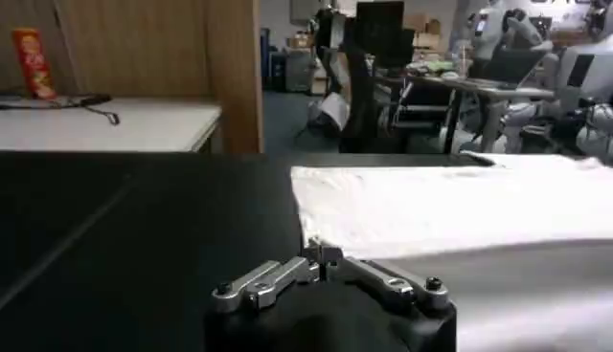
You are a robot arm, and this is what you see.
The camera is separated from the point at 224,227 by 37.2 cm.
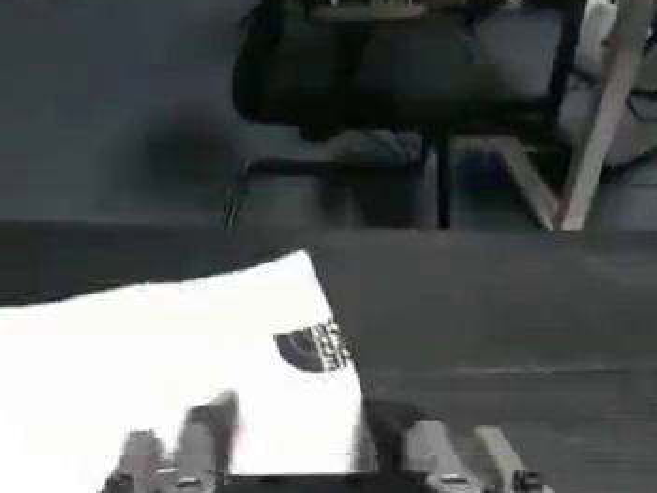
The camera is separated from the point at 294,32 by 128.4 cm.
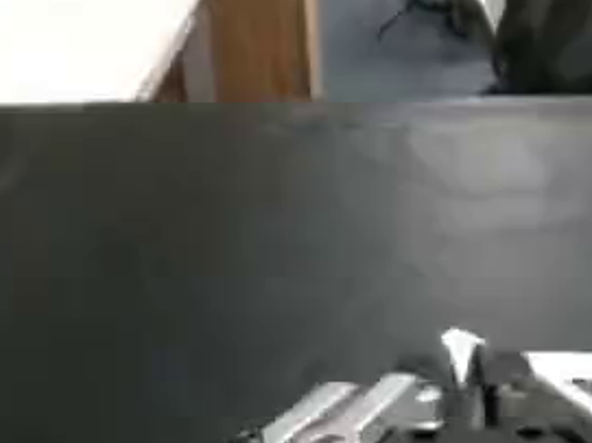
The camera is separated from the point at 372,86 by 274.2 cm.
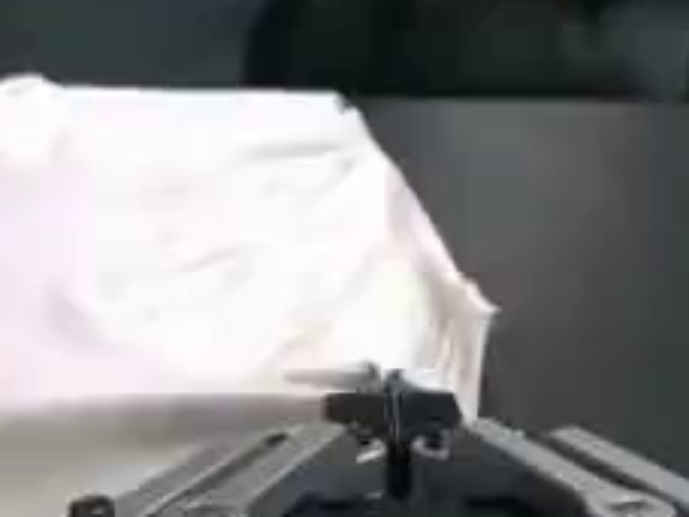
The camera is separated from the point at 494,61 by 155.1 cm.
